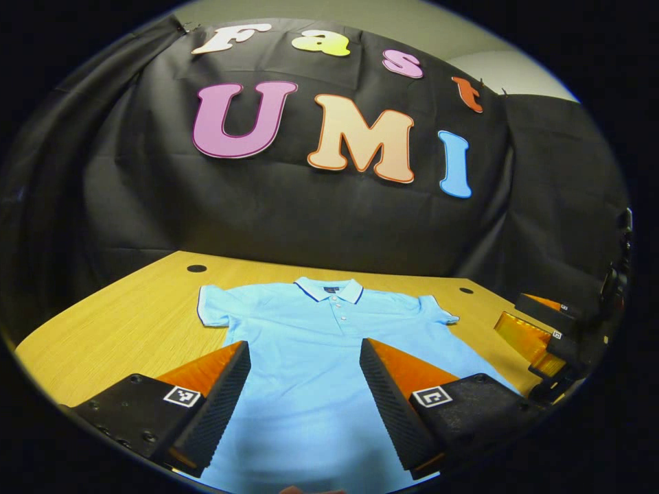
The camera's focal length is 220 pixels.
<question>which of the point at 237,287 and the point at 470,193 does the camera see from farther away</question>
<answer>The point at 470,193</answer>
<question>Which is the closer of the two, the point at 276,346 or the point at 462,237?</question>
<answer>The point at 276,346</answer>
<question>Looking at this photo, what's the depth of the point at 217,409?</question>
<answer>6.0 cm</answer>
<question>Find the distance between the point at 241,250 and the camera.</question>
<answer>60.1 cm</answer>
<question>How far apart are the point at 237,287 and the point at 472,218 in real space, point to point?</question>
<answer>79.0 cm</answer>
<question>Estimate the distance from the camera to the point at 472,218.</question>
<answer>67.5 cm</answer>
